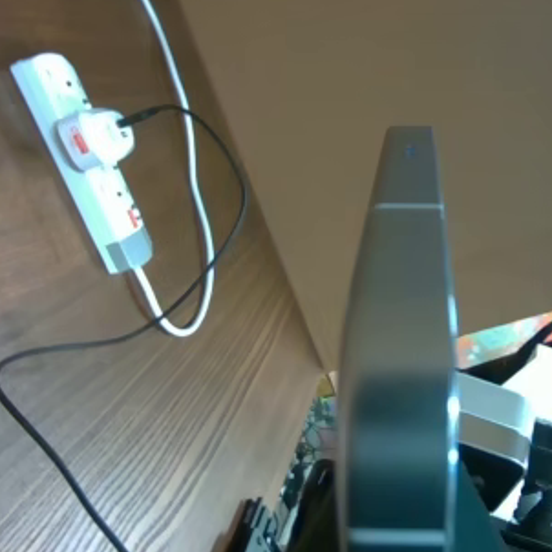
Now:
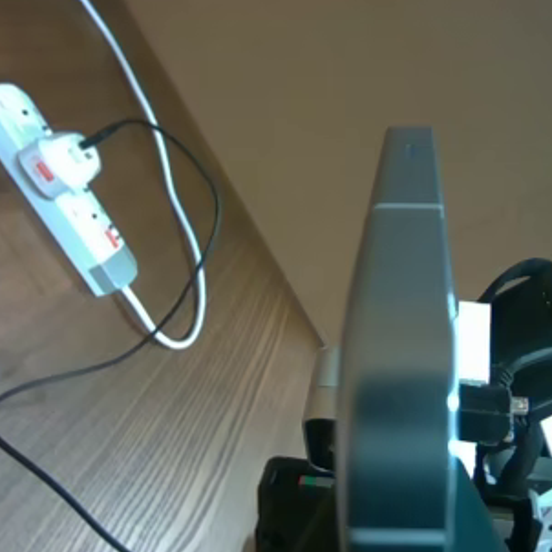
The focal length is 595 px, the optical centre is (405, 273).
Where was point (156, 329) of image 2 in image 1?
[162, 315]
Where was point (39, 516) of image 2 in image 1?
[25, 482]
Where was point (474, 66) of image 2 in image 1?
[504, 102]
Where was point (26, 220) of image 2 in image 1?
[54, 188]
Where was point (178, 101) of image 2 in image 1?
[212, 96]
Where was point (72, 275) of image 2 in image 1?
[89, 248]
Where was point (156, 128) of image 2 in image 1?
[192, 117]
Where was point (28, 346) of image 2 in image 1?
[38, 312]
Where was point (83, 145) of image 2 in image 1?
[120, 123]
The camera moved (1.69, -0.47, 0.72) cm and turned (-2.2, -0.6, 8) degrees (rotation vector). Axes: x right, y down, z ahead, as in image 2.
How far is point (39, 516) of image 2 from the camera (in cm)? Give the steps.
Match in image 1: (25, 482)
Lens distortion: small
Without the rotation = (25, 482) rotated by (2.2, 0.6, -8) degrees = (69, 505)
Parallax in x = 69 - 39 = 30 px
Pixels from centre = 69 - 405 = -336 px
Depth = (focal length * move right - pixels from centre * move ahead) / parallax = (595 * 1.69 - (-336) * 0.72) / 30 = (1005.55 - (-241.92)) / 30 = 1247.47 / 30 = 41.6 cm
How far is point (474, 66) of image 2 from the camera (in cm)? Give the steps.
Match in image 1: (504, 102)
Lens distortion: small
Without the rotation = (504, 102) rotated by (2.2, 0.6, -8) degrees = (485, 64)
Parallax in x = 485 - 474 = 11 px
Pixels from centre = 485 - 405 = 80 px
Depth = (focal length * move right - pixels from centre * move ahead) / parallax = (595 * 1.69 - 80 * 0.72) / 11 = (1005.55 - 57.6) / 11 = 947.95 / 11 = 86.2 cm
